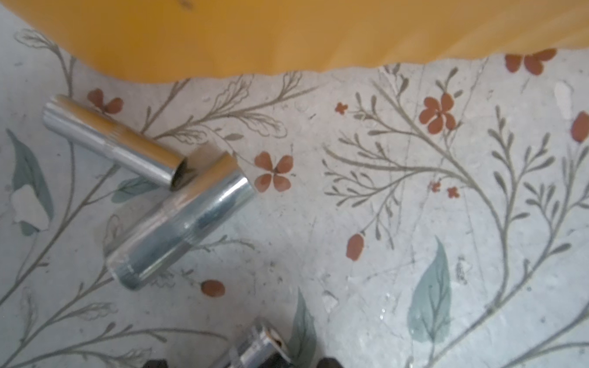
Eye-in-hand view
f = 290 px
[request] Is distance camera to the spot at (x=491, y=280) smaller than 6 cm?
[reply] nope
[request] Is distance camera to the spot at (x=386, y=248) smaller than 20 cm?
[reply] yep
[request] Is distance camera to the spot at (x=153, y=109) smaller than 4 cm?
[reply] nope
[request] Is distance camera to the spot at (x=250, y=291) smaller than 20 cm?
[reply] yep
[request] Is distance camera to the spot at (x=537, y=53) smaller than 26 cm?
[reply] yep
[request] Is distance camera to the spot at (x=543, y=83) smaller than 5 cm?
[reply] nope
